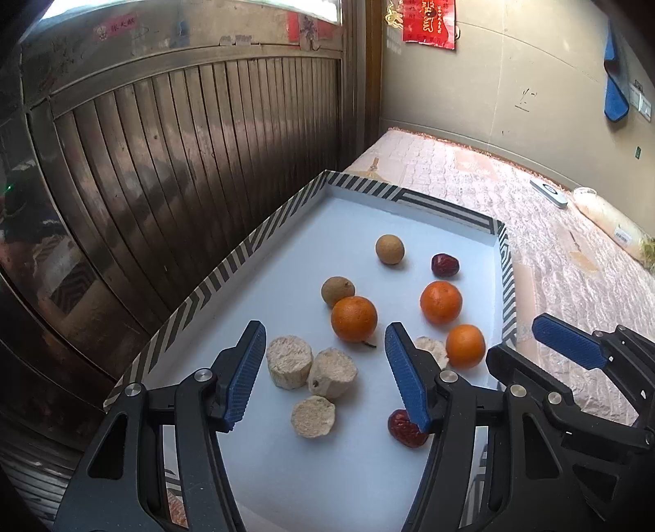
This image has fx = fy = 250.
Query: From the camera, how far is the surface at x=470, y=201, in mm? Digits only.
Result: 324
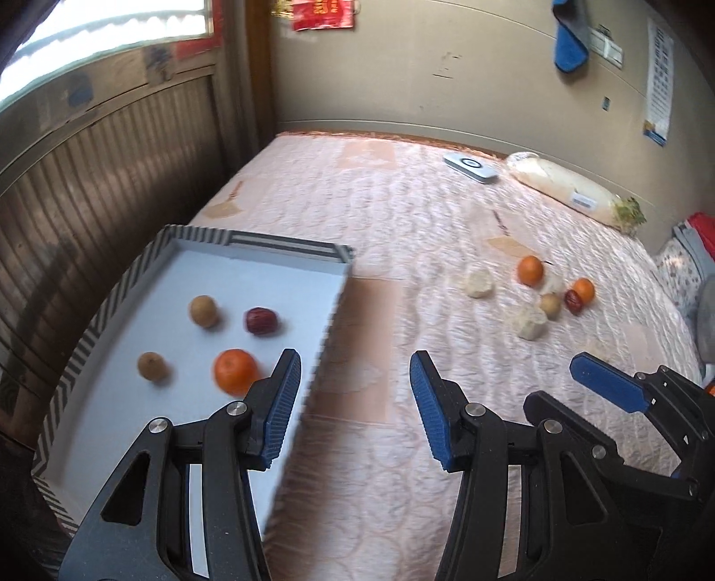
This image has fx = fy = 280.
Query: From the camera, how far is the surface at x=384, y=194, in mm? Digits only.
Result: 364
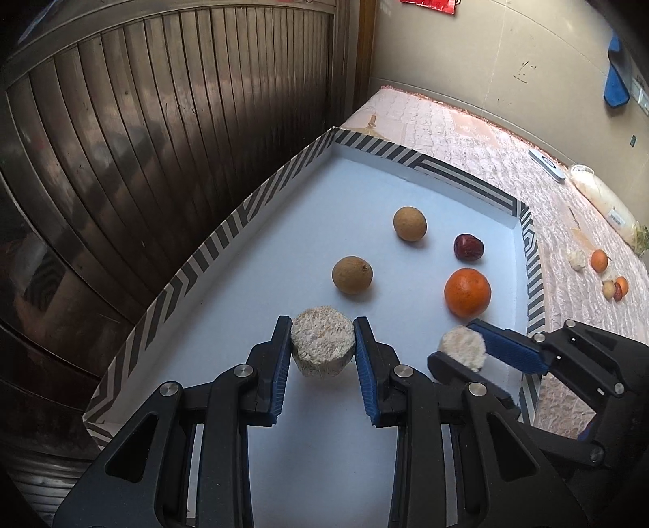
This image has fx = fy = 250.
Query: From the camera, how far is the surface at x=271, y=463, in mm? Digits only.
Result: 102
